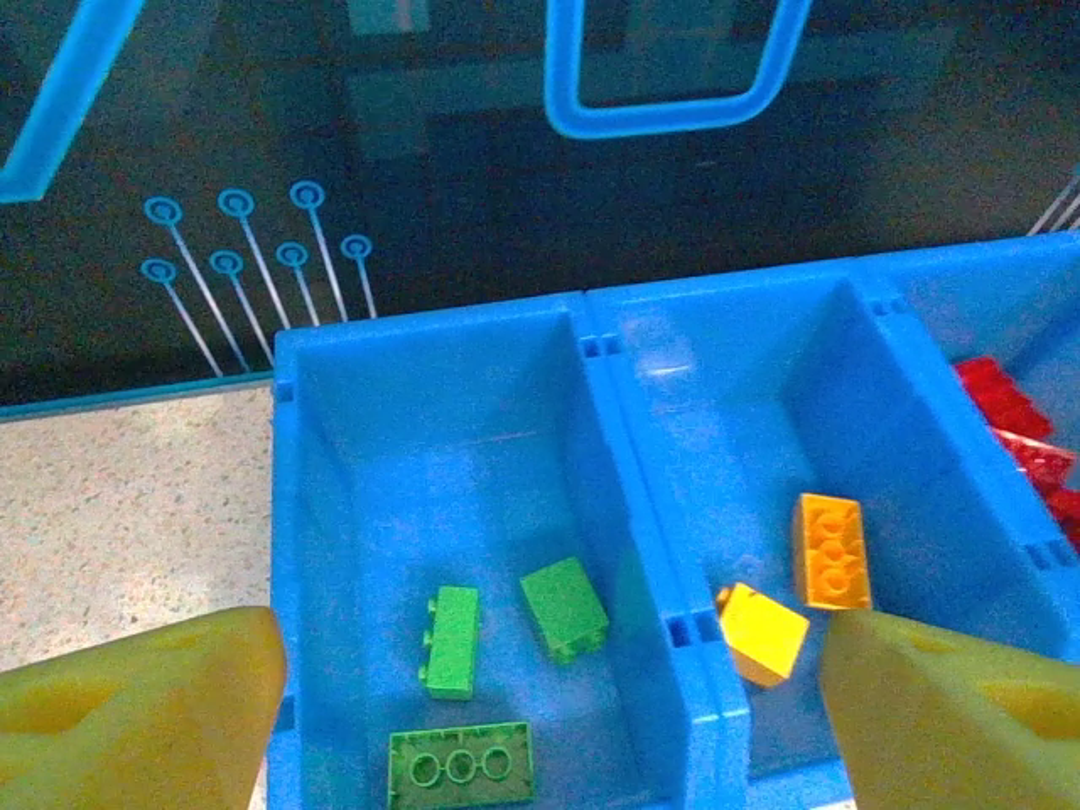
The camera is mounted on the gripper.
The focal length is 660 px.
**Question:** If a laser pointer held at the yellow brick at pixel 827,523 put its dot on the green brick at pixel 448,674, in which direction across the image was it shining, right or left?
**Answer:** left

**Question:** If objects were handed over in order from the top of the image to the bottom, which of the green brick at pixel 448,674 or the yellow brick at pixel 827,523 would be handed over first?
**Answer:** the yellow brick

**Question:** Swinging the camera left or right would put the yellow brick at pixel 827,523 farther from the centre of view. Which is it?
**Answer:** left

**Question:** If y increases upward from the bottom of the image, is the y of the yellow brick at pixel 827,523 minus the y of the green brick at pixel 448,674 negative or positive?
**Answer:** positive

